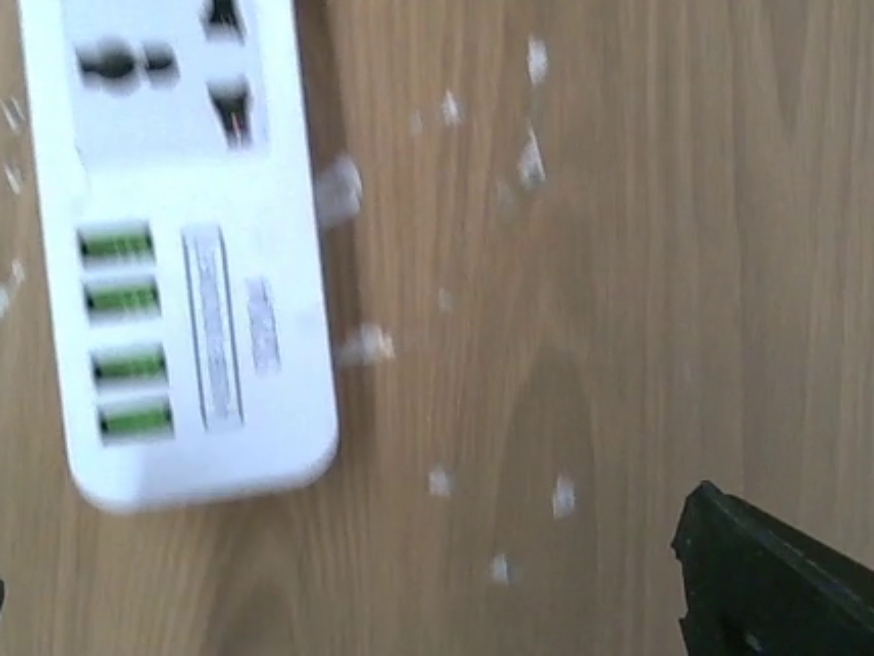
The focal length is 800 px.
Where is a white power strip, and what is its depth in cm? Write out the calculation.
Position in the image: (158, 27)
Edges: (34, 147), (302, 117)
Size in pixels = sqrt((302 - 34)^2 + (147 - 117)^2) = 270 px
Physical size ≈ 4.8 cm
Depth = focal length * physical size / size in pixels = 800 * 4.8 / 270 = 14.2 cm
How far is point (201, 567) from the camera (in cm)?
17.2
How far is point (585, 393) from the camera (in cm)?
19.3
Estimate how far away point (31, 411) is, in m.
0.165
